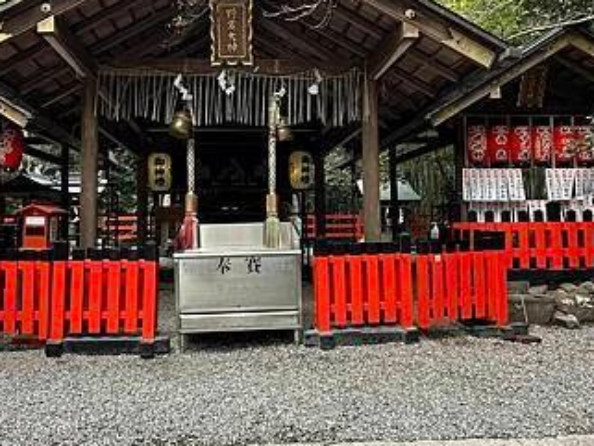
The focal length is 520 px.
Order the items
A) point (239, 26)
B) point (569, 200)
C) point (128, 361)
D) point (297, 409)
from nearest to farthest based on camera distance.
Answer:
point (297, 409), point (128, 361), point (239, 26), point (569, 200)

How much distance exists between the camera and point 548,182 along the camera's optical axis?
924 cm

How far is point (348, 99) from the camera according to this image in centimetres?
757

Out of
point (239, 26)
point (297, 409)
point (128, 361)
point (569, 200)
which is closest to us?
point (297, 409)

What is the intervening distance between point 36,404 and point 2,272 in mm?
1993

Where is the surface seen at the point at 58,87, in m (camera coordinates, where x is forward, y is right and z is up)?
(8.16, -3.97, 2.24)

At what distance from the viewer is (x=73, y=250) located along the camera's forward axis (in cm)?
529

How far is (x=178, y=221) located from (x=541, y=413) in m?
8.32

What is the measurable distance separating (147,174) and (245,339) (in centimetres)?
594

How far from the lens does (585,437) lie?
138 inches

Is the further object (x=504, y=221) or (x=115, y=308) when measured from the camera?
(x=504, y=221)

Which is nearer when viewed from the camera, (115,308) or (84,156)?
(115,308)

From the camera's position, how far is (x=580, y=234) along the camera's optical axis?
792 centimetres

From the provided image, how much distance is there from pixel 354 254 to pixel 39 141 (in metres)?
8.65

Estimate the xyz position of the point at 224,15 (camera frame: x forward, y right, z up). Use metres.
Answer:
(6.58, -0.96, 2.72)

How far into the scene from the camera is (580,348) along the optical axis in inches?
232

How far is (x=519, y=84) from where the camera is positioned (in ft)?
29.5

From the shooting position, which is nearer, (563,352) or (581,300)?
(563,352)

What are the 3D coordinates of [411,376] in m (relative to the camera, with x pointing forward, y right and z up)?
(4.66, 0.97, -1.32)

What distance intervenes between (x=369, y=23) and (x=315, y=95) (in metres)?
1.33

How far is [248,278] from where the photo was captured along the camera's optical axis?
221 inches

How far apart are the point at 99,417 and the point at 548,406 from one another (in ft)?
10.7

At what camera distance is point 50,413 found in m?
3.68
